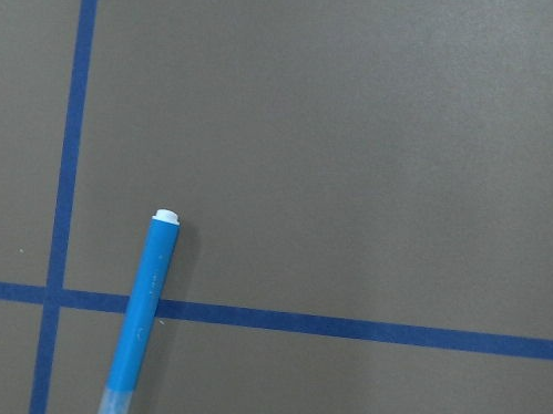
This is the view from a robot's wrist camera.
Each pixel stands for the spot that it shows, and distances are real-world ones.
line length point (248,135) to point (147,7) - 9.9cm
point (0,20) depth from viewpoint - 31.2cm
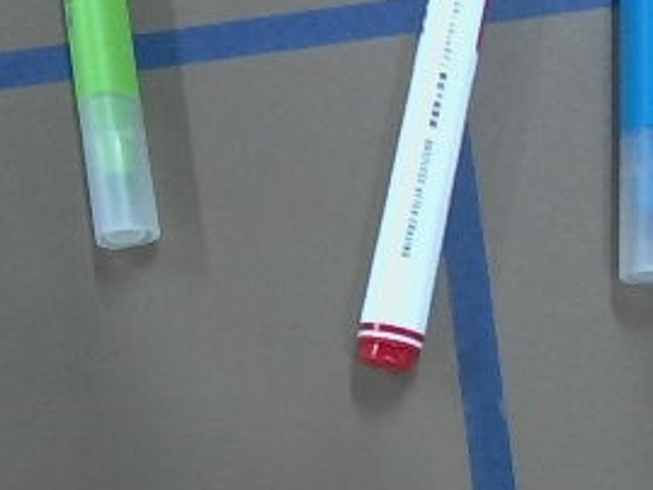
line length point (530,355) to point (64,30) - 14.6cm
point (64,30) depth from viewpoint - 30.4cm
